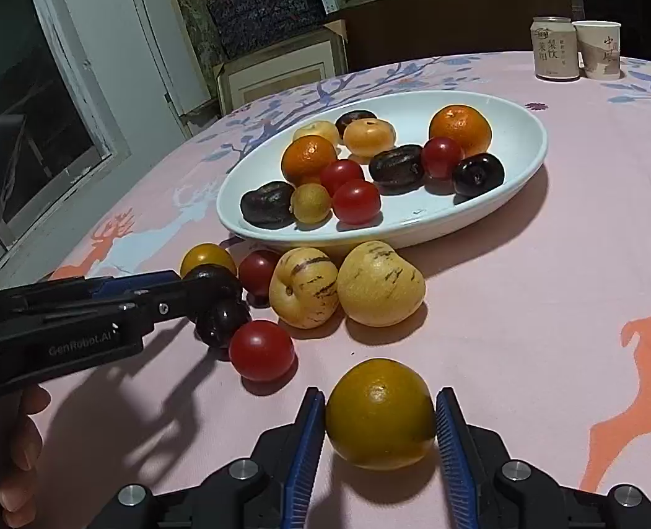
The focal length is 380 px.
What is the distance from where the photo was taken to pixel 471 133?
24.3cm

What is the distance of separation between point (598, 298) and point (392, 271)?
0.101 meters

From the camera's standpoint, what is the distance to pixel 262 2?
1.379 metres

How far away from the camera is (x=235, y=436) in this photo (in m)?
0.162

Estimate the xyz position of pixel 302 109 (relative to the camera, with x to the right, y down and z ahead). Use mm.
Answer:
(-41, -240, 560)

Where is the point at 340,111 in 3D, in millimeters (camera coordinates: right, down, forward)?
(12, -161, 379)

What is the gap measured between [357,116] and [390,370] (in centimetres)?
30.0

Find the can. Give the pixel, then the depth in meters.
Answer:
(554,48), 0.374 meters

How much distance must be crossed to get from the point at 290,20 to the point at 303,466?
1.714 m

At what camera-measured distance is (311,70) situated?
1355mm

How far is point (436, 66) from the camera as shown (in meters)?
0.558

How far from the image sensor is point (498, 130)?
28.1 centimetres

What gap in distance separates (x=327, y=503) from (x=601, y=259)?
17.9cm

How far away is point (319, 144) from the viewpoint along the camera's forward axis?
28.8cm

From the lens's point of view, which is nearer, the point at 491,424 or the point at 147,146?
the point at 491,424

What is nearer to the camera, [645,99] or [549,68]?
[645,99]

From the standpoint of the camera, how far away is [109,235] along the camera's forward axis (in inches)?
16.49

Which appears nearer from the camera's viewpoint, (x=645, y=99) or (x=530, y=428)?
(x=530, y=428)
